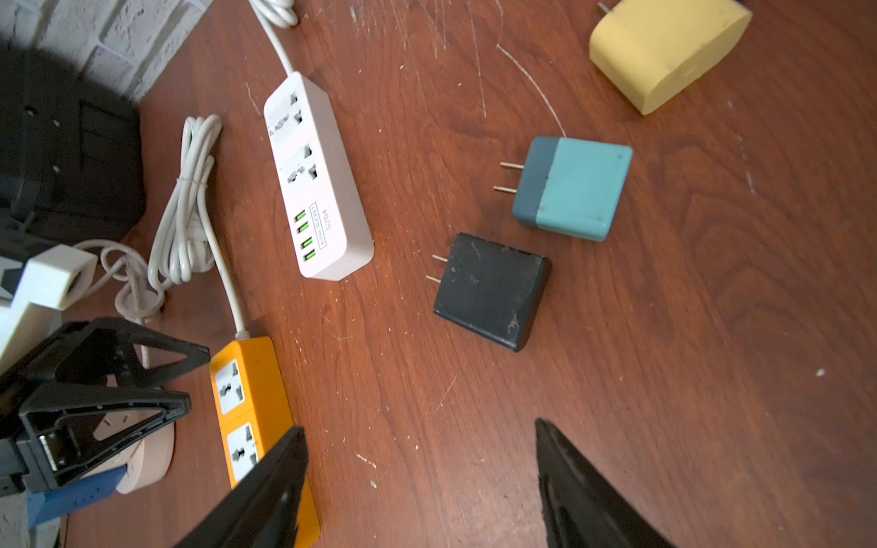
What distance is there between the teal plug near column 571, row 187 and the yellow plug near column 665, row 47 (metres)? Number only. 0.064
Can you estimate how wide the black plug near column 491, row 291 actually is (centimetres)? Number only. 5.1
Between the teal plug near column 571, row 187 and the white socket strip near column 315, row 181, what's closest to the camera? teal plug
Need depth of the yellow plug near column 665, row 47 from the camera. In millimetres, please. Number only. 131
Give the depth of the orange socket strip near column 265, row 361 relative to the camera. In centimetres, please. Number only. 26.5
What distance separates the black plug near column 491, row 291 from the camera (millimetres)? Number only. 157
